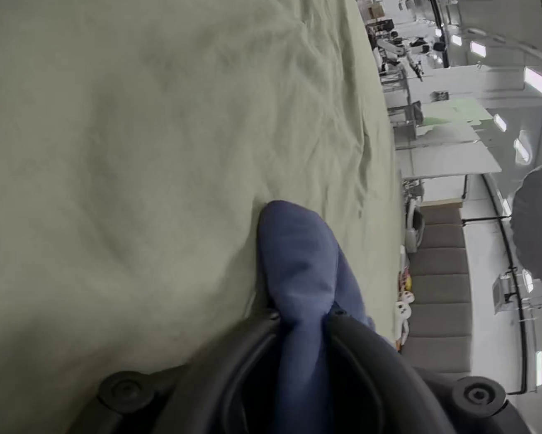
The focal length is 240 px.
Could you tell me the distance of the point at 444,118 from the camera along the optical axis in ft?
9.683

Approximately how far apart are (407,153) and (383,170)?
3.331 meters

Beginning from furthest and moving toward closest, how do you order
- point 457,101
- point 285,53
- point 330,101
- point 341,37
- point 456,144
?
point 457,101, point 456,144, point 341,37, point 330,101, point 285,53

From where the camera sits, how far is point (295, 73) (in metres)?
0.134

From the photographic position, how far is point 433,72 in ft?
13.105

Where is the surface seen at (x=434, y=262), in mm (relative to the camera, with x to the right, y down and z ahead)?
(814, 249, 985)

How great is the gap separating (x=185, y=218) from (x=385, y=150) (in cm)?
62.1

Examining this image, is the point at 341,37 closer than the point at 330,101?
No

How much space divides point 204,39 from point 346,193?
17.6 centimetres

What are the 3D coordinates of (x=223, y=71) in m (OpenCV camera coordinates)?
(-0.021, -0.058, 0.084)

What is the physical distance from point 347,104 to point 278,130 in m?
0.165

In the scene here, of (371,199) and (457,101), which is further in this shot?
(457,101)

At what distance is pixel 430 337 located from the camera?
30.84 inches

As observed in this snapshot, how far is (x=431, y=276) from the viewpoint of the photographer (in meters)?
0.950

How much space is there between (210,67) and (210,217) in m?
0.057

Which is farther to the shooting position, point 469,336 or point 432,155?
point 432,155

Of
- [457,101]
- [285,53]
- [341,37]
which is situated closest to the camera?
[285,53]

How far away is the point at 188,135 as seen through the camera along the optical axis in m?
0.072

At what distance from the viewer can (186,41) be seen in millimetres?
66

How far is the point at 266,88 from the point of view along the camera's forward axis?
109mm

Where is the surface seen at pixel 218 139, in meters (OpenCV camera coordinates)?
(-0.020, -0.028, 0.084)

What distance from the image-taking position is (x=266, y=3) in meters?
0.103

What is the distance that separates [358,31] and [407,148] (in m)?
3.438
